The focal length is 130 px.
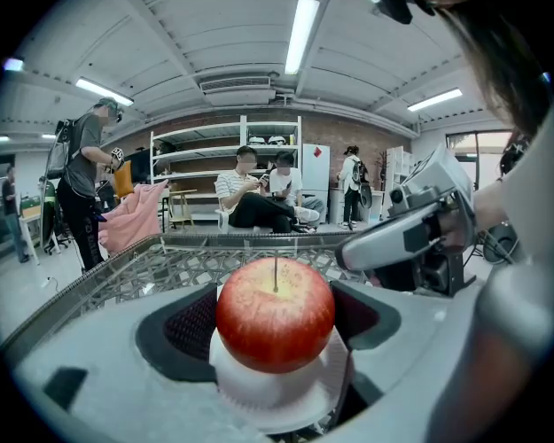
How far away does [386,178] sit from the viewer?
310.3 cm

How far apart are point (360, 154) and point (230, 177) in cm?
337.9

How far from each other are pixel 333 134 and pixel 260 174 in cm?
208.2

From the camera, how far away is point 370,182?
124.60 inches

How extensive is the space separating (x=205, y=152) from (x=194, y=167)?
2.313 ft

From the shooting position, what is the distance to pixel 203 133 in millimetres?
2208

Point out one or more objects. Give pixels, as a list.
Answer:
- red apple (275, 314)

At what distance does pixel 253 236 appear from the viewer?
1.063ft

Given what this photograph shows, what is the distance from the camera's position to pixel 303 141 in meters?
2.78

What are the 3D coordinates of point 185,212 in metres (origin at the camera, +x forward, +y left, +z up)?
(2.147, 1.652, 0.163)

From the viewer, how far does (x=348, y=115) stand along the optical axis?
2498 millimetres

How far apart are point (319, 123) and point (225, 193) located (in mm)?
2931

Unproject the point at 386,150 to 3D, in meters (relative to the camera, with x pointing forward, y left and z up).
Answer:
(2.902, -3.124, 2.006)

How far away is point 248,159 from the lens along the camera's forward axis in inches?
48.61

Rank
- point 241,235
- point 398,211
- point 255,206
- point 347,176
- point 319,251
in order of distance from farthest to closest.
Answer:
1. point 347,176
2. point 255,206
3. point 241,235
4. point 319,251
5. point 398,211

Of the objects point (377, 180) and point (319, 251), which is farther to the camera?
point (377, 180)

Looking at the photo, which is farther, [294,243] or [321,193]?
[321,193]

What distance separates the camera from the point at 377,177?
314.2 cm
